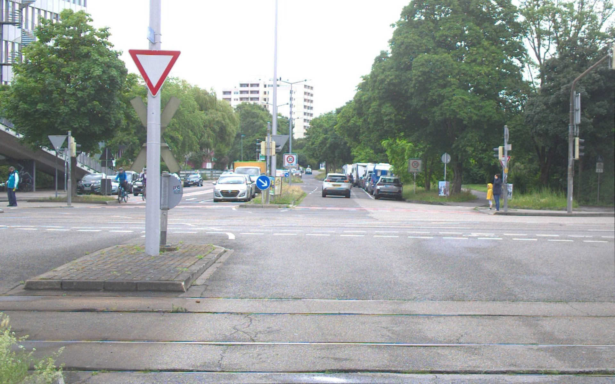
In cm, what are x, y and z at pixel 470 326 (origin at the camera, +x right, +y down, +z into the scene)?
(166, 139, 1107)

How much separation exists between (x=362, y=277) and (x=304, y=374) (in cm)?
687

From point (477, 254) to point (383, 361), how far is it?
992 cm

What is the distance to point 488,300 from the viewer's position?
13553 mm

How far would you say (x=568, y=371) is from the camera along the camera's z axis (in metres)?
8.64

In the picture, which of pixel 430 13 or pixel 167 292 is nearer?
pixel 167 292

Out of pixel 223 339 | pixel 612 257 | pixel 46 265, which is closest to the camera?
pixel 223 339

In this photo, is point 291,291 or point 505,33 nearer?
point 291,291

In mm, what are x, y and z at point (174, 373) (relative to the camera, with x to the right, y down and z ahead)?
(-997, 1398, 8329)

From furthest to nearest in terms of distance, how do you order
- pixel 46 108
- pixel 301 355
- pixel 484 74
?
pixel 484 74 → pixel 46 108 → pixel 301 355

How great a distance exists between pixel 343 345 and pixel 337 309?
254cm

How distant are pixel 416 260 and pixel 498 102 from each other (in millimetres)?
47783

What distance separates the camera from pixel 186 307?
40.4ft

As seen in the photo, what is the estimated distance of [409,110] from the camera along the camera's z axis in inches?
2736

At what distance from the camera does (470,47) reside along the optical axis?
65.6 m

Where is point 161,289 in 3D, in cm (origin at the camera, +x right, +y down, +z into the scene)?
(-179, 126, 1368)

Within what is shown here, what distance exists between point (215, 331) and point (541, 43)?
61919 millimetres

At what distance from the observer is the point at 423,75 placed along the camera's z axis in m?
64.8

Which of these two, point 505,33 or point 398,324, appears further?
point 505,33

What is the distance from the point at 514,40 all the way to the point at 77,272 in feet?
189

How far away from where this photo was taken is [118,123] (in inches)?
2037

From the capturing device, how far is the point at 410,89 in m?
66.8

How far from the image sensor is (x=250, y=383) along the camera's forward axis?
788 centimetres
